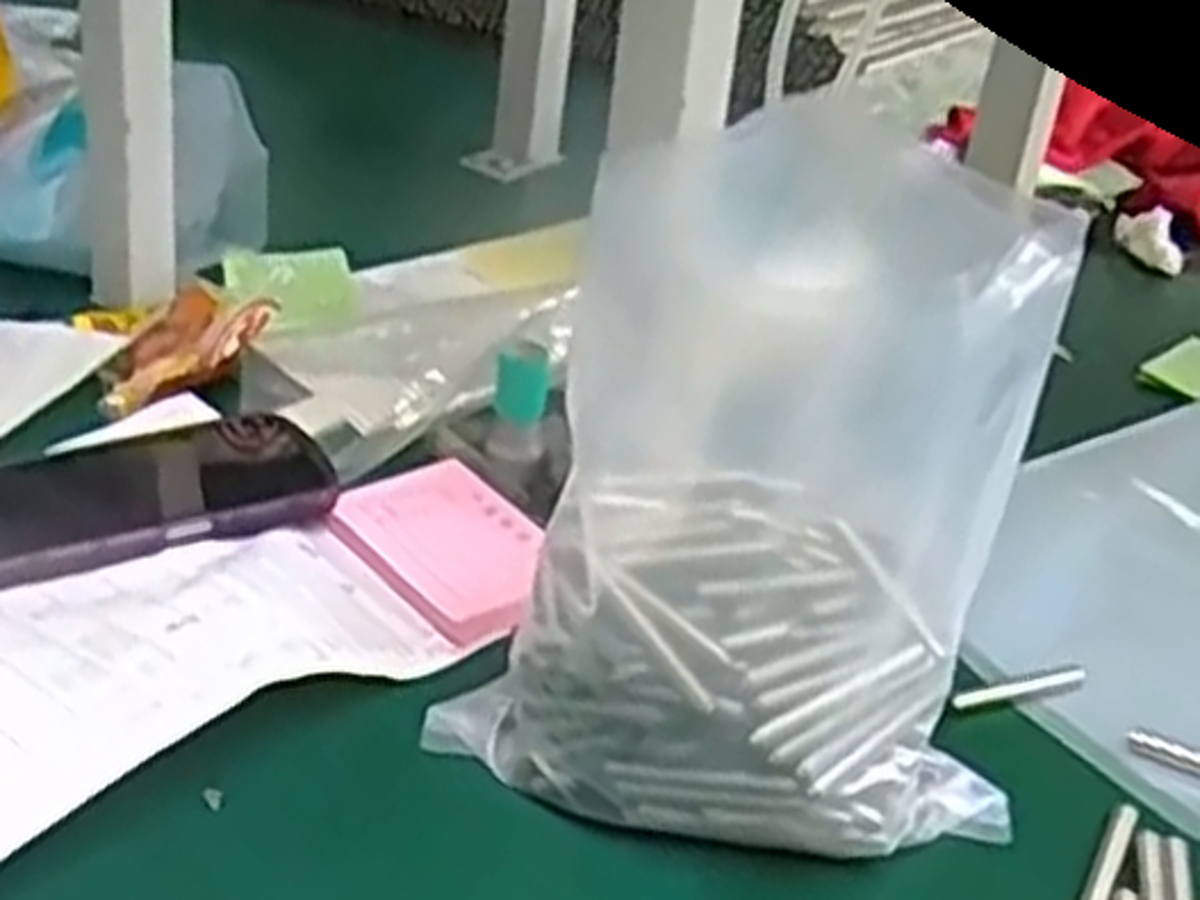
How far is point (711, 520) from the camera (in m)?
0.446
